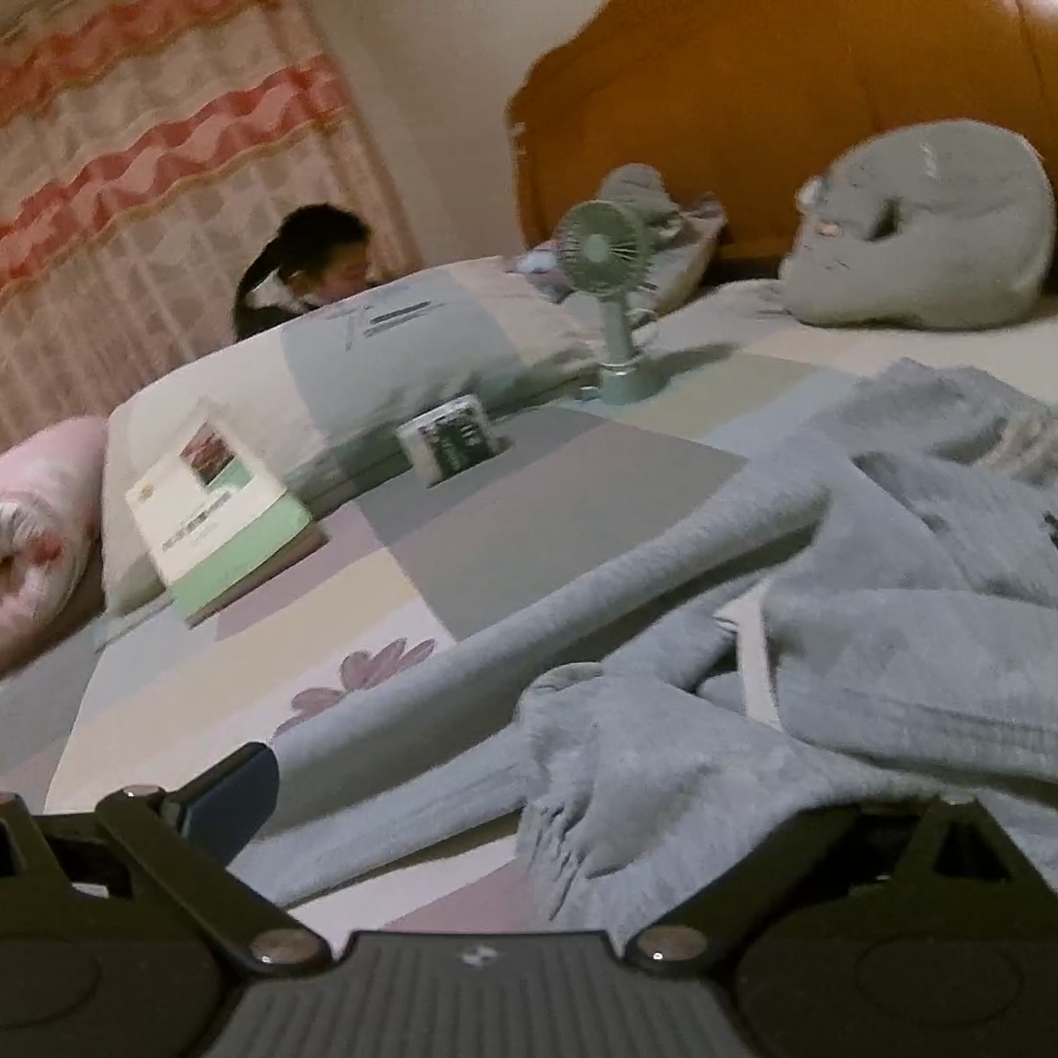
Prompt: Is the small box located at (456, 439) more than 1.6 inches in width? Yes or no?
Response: Yes.

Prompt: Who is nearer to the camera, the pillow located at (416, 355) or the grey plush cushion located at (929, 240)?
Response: The grey plush cushion.

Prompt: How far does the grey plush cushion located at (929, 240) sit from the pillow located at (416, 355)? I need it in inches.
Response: 22.7 inches.

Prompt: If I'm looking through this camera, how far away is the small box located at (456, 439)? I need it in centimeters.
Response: 63.0 centimeters.

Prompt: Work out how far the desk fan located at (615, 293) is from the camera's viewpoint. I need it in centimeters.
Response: 59.6 centimeters.

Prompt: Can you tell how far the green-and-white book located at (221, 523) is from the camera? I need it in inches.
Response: 26.0 inches.

